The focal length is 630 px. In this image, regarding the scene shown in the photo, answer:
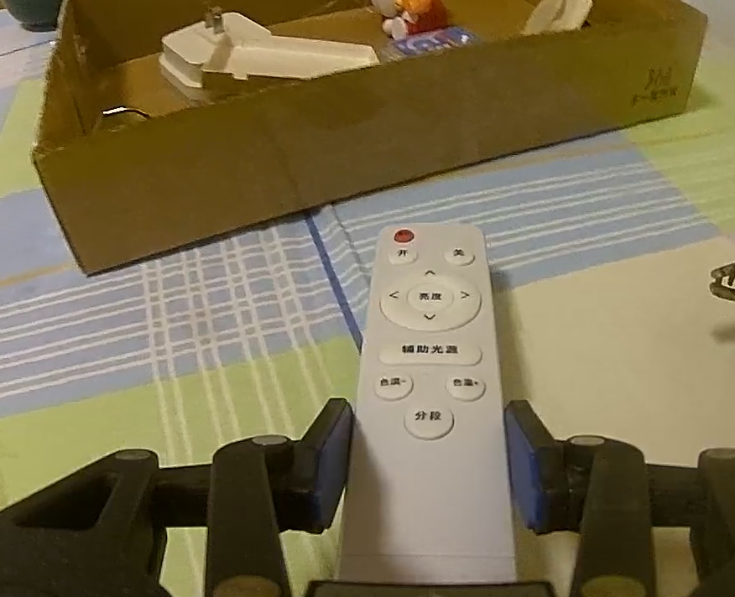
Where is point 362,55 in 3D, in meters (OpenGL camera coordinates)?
(-0.004, 0.134, -0.329)

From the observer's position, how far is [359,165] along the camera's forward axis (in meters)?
0.267

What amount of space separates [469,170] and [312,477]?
21.4cm

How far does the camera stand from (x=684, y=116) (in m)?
0.321

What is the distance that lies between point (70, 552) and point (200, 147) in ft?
0.627

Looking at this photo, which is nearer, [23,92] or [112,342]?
[112,342]

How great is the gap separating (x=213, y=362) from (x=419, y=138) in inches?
5.12

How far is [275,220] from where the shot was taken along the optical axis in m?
0.276

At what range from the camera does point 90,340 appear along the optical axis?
23.2cm

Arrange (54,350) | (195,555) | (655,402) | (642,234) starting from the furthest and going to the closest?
(642,234) > (54,350) > (655,402) > (195,555)

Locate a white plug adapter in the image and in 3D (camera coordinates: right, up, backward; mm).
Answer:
[246, 54], at (-67, 129, -314)

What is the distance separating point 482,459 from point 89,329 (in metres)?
0.170

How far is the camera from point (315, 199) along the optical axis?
273mm

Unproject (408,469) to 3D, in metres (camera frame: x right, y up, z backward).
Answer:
(0.009, -0.040, -0.142)

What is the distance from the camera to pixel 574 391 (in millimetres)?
206

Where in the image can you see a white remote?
(430, 381)

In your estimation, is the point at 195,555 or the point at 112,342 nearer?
the point at 195,555

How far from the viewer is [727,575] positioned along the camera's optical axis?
5.7 cm

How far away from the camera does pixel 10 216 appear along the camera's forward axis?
0.286 metres
